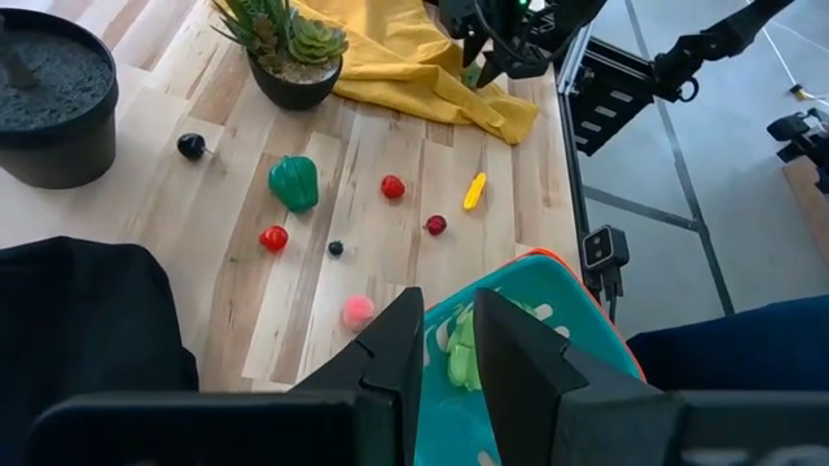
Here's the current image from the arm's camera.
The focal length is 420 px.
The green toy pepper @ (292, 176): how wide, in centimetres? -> roughly 4.6 cm
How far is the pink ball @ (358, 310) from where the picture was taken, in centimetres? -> roughly 38.2 cm
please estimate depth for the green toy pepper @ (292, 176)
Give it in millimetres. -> roughly 402 mm
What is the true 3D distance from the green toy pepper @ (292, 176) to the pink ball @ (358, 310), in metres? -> roughly 0.142 m
